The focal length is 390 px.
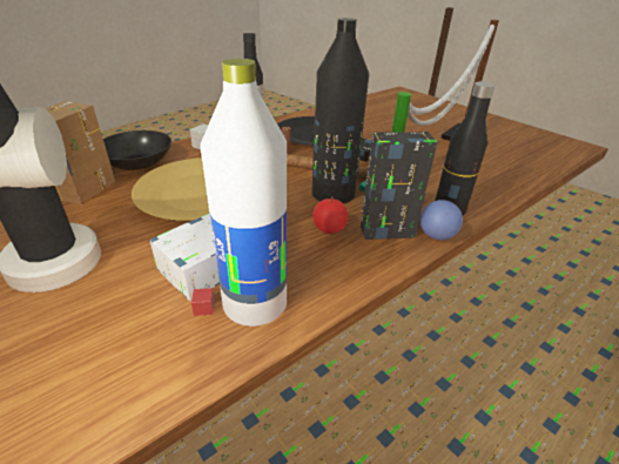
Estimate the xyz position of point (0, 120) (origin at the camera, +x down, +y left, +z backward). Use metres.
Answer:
(-0.122, 0.337, -0.415)

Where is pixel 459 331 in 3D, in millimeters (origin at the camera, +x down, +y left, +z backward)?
(426, -641, -1678)

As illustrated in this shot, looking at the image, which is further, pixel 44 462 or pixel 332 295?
pixel 332 295

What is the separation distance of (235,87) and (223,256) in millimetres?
188

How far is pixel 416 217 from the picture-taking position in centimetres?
64.3

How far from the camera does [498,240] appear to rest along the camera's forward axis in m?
2.227

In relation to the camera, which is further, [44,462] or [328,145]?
[328,145]

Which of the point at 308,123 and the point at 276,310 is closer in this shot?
the point at 276,310

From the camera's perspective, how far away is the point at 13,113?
431 mm

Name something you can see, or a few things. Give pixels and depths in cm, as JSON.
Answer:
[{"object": "block", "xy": [202, 302], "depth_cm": 49.8}, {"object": "box", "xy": [81, 153], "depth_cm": 69.4}, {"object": "bottle", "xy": [247, 199], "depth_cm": 39.0}]

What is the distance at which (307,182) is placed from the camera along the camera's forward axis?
816 mm

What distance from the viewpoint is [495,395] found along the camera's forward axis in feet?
4.736

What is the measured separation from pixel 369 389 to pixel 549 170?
3.151 feet

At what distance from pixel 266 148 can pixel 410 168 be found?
29.0 centimetres

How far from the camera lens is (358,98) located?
63.7cm

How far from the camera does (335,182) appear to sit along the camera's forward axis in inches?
28.31

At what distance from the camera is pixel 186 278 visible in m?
0.508

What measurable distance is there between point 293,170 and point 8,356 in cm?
58.8
